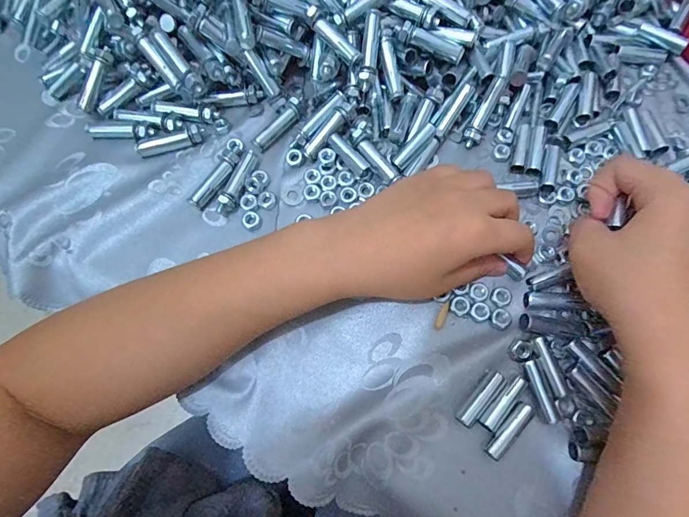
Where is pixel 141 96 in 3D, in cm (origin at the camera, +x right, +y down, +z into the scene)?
(-16.3, -13.0, 31.3)

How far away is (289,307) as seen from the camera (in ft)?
0.702

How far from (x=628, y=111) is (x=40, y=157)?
0.470 m

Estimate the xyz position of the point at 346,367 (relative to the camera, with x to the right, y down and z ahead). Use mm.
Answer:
(2, 73, 256)

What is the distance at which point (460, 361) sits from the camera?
0.833ft

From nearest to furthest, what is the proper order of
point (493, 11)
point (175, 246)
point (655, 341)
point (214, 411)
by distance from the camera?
point (655, 341), point (214, 411), point (175, 246), point (493, 11)

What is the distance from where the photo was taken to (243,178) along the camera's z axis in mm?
295

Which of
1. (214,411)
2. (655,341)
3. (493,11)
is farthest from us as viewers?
(493,11)

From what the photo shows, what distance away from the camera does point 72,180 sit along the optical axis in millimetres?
298

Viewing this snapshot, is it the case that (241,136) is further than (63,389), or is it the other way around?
(241,136)

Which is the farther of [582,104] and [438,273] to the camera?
[582,104]

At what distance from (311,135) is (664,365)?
259 mm

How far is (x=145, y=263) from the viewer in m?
0.288

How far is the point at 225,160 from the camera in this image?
11.61 inches

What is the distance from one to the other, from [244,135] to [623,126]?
29.7 centimetres

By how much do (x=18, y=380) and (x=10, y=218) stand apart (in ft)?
0.470

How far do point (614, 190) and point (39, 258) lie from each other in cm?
38.9

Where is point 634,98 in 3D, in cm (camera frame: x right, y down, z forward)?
(23.6, -13.0, 32.3)

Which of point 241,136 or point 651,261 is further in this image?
point 241,136

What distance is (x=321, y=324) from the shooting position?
0.875ft

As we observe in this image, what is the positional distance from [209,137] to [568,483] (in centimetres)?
34.8

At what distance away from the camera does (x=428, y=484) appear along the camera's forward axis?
23.5 cm

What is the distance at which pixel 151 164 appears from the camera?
0.994 feet
